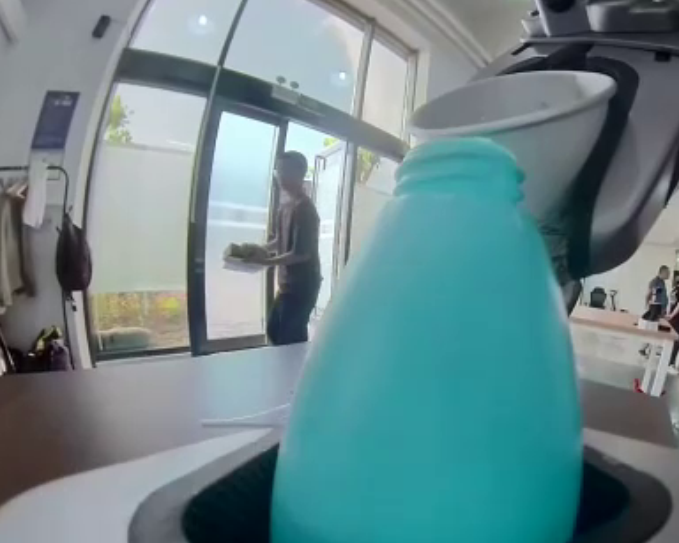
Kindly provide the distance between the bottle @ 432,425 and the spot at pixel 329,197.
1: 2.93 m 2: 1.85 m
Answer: 1
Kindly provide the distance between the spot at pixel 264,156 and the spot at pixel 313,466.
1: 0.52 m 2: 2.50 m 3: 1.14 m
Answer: 2
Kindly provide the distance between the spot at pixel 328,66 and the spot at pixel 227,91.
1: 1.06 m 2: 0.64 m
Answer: 1
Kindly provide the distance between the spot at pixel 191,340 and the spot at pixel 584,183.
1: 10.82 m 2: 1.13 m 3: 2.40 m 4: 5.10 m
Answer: 3
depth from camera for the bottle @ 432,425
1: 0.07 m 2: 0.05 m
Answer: 2
